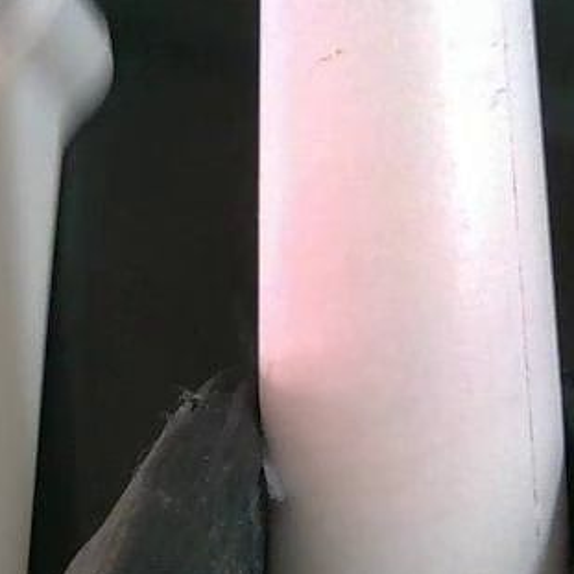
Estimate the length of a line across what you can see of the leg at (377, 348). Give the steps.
Actual size ≈ 3.3 cm
Edge pixels: (259, 348), (556, 348)
Size in pixels = 556 - 259 = 297 px
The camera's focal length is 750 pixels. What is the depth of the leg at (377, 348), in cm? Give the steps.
Depth = focal length · actual size / size in pixels = 750 · 3.3 / 297 = 8.3 cm
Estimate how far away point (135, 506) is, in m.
0.07
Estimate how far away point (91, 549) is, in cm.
6.8
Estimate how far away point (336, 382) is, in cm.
7.8
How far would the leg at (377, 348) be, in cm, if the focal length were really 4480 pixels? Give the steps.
Depth = focal length · actual size / size in pixels = 4480 · 3.3 / 297 = 49.8 cm
